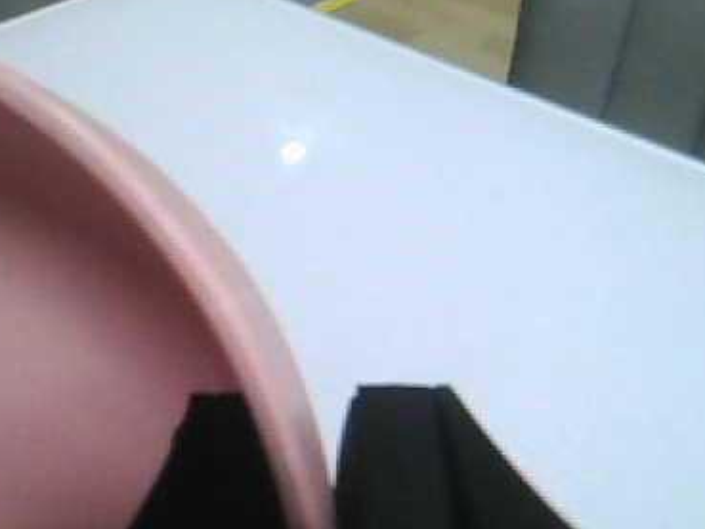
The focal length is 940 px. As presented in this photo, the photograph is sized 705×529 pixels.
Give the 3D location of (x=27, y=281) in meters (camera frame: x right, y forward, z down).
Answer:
(-0.052, 0.148, 0.003)

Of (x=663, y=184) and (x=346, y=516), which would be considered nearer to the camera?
(x=346, y=516)

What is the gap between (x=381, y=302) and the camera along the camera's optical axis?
522mm

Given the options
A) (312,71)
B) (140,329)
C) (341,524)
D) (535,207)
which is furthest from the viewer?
(312,71)

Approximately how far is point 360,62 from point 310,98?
71mm

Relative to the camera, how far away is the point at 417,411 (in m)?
0.12

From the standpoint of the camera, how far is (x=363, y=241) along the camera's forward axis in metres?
0.56

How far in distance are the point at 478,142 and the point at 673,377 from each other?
0.23 meters

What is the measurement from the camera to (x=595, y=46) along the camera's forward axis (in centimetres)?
110.0

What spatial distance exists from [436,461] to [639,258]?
1.630 feet

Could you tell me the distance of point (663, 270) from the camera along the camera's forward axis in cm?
57.1

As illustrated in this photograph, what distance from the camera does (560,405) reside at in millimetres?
479

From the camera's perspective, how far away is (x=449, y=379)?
484 mm

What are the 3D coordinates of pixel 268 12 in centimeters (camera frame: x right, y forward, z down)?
(-7.1, 78.4, -21.4)

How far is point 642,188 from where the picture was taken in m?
0.64

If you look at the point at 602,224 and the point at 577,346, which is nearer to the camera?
the point at 577,346

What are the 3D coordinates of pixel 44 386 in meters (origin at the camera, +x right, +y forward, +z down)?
(-0.050, 0.153, 0.020)

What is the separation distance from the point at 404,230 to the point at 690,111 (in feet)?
2.23

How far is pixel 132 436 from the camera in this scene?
0.15m

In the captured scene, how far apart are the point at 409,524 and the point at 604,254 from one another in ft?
1.65

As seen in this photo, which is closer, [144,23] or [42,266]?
[42,266]

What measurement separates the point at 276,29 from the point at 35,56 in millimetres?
193

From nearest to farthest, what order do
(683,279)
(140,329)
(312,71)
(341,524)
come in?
(341,524), (140,329), (683,279), (312,71)
